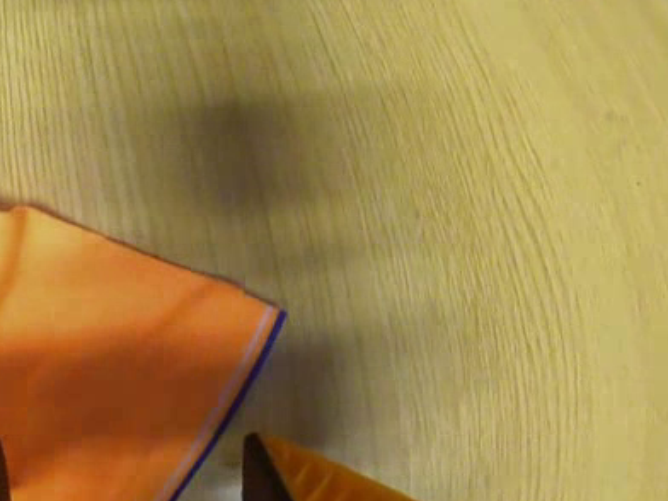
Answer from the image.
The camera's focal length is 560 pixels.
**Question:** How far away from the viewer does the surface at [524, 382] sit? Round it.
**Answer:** About 0.18m.

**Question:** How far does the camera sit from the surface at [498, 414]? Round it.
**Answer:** I'd estimate 0.17m.

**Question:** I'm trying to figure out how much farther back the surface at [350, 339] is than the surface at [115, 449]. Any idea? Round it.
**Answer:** Depth difference is 0.03m.

